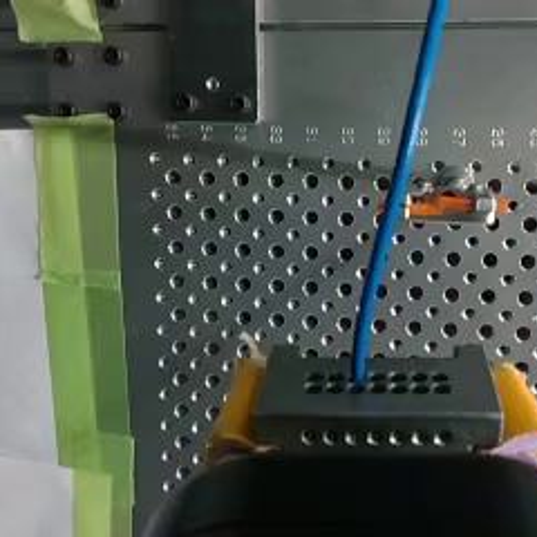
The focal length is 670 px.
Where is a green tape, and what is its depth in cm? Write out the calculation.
Position in the image: (79, 251)
Opposite edges: (71, 118), (97, 471)
Size in the image = sqrt((97 - 71)^2 + (471 - 118)^2) = 354 px
True size ≈ 21.6 cm
Depth = focal length * true size / size in the image = 670 * 21.6 / 354 = 40.9 cm
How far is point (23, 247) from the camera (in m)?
0.41
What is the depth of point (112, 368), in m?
0.41
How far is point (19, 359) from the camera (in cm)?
42.1
